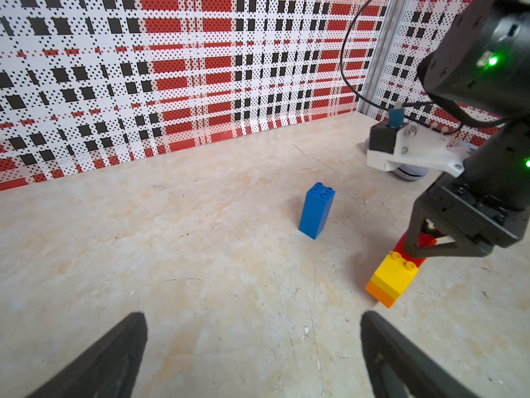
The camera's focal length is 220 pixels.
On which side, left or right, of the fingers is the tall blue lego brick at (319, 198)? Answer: right
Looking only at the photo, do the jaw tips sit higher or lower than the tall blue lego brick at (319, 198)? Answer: lower
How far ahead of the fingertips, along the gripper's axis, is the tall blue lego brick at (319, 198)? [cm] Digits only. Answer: 22.3
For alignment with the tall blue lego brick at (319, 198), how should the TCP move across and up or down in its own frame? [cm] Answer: 9.8 to the right, 5.9 down
